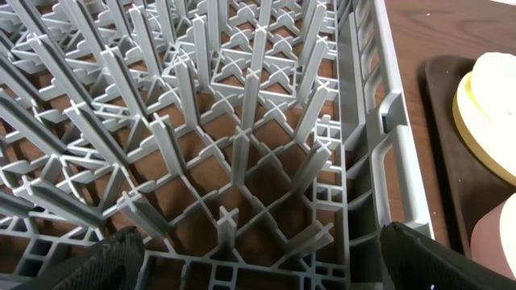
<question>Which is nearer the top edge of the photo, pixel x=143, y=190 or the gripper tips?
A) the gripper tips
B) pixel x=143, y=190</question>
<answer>B) pixel x=143, y=190</answer>
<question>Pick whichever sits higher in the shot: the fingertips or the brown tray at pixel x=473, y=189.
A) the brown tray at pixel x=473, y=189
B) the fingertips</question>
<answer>A) the brown tray at pixel x=473, y=189</answer>
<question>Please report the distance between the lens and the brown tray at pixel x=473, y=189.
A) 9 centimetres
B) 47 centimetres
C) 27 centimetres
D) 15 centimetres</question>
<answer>C) 27 centimetres</answer>
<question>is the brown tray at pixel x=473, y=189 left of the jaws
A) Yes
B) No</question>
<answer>B) No</answer>
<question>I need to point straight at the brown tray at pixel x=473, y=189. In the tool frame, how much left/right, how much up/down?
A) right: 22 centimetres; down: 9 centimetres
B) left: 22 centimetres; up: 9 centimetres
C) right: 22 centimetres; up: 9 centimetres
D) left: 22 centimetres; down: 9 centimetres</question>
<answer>A) right: 22 centimetres; down: 9 centimetres</answer>
